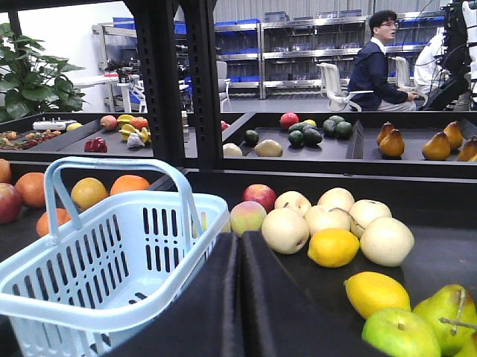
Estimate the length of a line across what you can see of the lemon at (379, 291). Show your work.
Physical size ≈ 7.4 cm
Edge pixels: (348, 298), (404, 287)
Size in the image = √((404 − 348)² + (298 − 287)²) = 57 px
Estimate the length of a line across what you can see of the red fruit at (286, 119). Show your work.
Physical size ≈ 7.9 cm
Edge pixels: (280, 124), (296, 114)
Size in the image = √((296 − 280)² + (124 − 114)²) = 19 px
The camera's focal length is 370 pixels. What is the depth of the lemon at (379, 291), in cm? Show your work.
Depth = focal length × physical size / size in the image = 370 × 7.4 / 57 = 48.0 cm
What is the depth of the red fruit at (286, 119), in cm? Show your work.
Depth = focal length × physical size / size in the image = 370 × 7.9 / 19 = 153.8 cm
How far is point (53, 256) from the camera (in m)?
0.458
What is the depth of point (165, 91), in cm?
97.9
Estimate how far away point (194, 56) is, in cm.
89.2
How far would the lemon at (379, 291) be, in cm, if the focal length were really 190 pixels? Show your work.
Depth = focal length × physical size / size in the image = 190 × 7.4 / 57 = 24.7 cm
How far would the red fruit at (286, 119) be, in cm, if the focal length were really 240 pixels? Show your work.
Depth = focal length × physical size / size in the image = 240 × 7.9 / 19 = 99.8 cm
